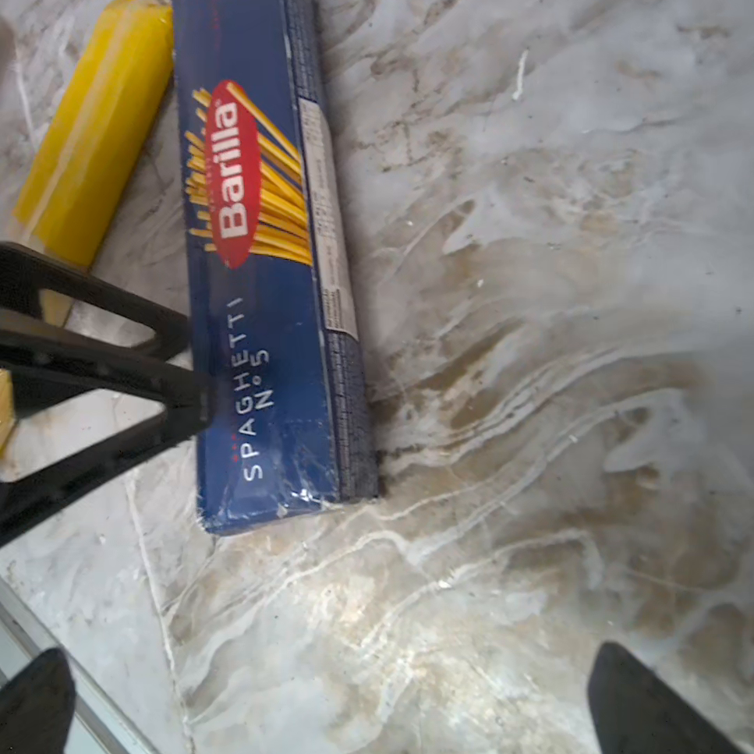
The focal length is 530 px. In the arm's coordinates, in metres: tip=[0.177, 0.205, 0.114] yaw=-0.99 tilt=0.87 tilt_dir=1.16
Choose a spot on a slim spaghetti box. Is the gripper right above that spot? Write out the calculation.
Slim spaghetti box: at (283, 447)
Where the gripper would land: (496, 600)
Gap right in the image ≈ -0.065 m
Gap up in the image ≈ 0.047 m
Image right, in the arm's axes = (cos(yaw), sin(yaw)) = (cos(-0.99), sin(-0.99)) = (0.549, -0.836)
Image up, in the arm's axes = (-sin(yaw), cos(yaw)) = (0.836, 0.549)
Move = gap right × image right + gap up × image up = -0.065 × (0.549, -0.836) + 0.047 × (0.836, 0.549) = (0.004, 0.080) m
Goal = tip + move = (0.177, 0.205) + (0.004, 0.080) = (0.181, 0.285) m
Length of the move = √(0.004² + 0.080²) = 0.080 m
Lined up (within 0.02 m)? 0.080 ≥ 0.02, so no
